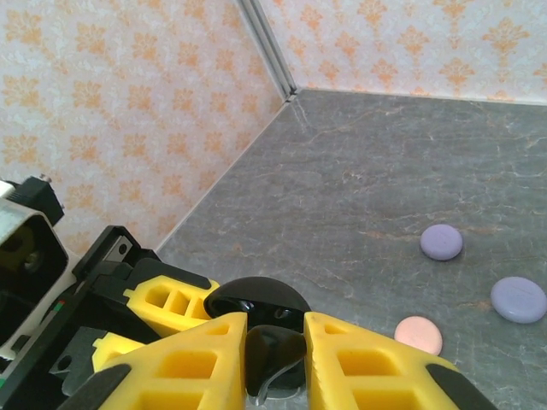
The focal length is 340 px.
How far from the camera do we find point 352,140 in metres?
0.645

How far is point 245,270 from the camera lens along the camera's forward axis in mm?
555

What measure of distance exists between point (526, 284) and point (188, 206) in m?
0.667

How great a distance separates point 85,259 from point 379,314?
353 millimetres

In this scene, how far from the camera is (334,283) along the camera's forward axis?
1.549 feet

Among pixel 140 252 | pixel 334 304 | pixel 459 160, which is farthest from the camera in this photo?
pixel 459 160

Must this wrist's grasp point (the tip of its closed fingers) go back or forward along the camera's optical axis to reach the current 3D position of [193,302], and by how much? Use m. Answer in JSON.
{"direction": "forward", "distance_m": 0.063}

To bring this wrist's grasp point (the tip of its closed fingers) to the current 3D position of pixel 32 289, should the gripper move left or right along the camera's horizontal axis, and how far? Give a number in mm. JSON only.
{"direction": "left", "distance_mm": 93}

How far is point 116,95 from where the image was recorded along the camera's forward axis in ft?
2.067

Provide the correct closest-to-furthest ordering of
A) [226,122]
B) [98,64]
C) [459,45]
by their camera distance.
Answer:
1. [459,45]
2. [98,64]
3. [226,122]

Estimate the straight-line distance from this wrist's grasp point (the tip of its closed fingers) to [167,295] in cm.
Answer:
8.8

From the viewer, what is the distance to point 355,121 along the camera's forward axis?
0.677 meters

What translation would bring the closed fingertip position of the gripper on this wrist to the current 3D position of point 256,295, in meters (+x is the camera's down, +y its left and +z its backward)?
(0.002, 0.008, -0.040)

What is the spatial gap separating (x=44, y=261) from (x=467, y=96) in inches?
26.88

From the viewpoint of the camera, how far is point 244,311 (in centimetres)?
13.5

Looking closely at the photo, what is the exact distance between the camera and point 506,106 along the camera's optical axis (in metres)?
0.540

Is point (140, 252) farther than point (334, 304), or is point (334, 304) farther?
point (334, 304)

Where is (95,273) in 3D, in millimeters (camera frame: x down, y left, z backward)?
(35, 90, -164)

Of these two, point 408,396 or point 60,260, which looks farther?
point 60,260

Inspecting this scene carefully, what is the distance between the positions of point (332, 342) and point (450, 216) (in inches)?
17.75

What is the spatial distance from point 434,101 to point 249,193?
0.393 meters

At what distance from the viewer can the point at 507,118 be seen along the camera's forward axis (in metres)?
0.523

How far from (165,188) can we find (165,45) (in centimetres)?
29.8

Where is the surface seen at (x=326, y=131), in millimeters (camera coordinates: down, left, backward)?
(-149, -104, -698)

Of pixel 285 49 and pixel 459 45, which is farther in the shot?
pixel 285 49

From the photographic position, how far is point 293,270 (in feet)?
1.690

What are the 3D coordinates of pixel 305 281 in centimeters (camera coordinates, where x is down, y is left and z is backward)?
(11.7, -4.2, -49.4)
